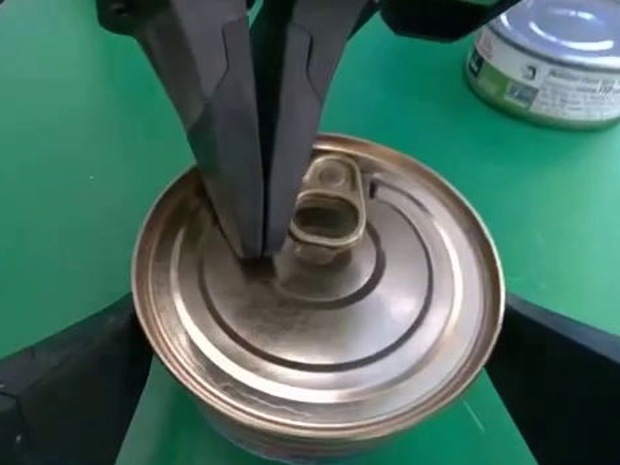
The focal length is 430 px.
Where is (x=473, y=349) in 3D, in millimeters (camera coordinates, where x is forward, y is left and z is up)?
(88, -32, -23)

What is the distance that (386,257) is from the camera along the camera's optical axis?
10.1cm

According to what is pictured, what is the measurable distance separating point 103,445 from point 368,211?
76 millimetres

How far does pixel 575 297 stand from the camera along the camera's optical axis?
149mm

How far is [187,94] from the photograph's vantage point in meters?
0.09

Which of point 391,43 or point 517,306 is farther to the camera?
point 391,43

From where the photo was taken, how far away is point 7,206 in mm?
154

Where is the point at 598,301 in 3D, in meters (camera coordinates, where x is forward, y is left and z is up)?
(0.149, -0.095, -0.023)

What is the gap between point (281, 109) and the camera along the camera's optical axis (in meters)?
0.09

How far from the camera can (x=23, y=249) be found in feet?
0.47

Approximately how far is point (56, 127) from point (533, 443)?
0.21 metres

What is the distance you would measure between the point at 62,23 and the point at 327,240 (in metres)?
0.25

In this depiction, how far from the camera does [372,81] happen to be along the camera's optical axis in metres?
0.22

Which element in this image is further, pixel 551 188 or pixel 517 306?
pixel 551 188

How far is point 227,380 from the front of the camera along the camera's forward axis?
0.08 metres

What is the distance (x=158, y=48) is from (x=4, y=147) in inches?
5.28

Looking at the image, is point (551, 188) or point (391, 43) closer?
point (551, 188)

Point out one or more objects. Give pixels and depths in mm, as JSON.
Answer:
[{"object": "gold-lidded can", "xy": [318, 300], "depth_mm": 94}]
